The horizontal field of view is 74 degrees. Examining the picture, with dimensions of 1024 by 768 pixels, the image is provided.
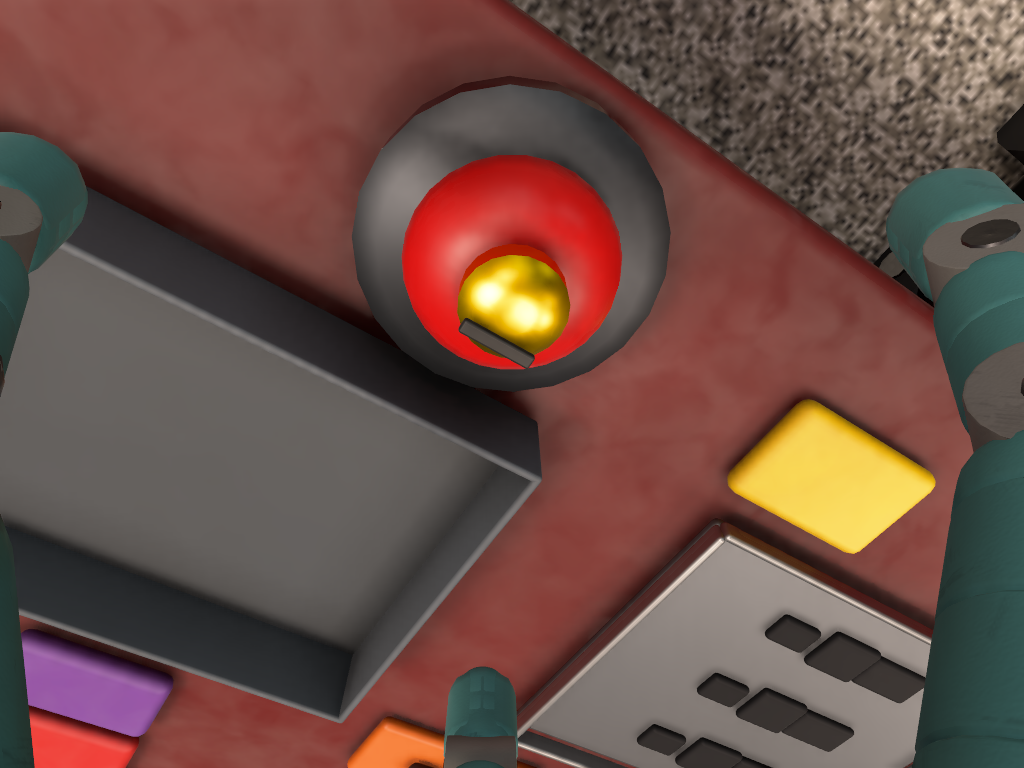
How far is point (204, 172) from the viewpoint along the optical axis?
262 millimetres

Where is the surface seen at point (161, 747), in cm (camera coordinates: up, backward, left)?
(-24.4, -45.4, 23.5)

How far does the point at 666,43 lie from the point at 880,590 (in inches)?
34.59

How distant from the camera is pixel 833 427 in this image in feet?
1.023

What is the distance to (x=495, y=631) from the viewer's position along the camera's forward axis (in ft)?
1.311

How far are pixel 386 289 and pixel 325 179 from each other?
5.2cm

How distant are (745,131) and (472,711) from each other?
1072 mm

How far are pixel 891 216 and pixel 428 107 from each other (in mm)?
154

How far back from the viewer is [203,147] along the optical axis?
25.8cm

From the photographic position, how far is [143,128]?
0.833ft

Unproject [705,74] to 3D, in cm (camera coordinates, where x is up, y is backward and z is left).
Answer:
(47.0, -102.7, -29.4)

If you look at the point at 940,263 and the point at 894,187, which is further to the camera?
the point at 894,187

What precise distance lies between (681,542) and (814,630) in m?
0.099

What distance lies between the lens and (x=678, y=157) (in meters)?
0.262

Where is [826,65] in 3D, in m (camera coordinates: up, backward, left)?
(0.482, -1.023, -0.476)

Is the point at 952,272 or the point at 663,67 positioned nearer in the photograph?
the point at 952,272

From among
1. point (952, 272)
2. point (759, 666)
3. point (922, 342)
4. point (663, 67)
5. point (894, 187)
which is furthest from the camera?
point (894, 187)

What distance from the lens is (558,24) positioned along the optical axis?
990mm

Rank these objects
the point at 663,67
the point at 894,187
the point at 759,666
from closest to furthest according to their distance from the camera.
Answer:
the point at 759,666 → the point at 663,67 → the point at 894,187

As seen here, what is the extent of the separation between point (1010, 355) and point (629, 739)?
426mm

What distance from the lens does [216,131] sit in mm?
255

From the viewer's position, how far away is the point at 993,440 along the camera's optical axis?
0.083 m
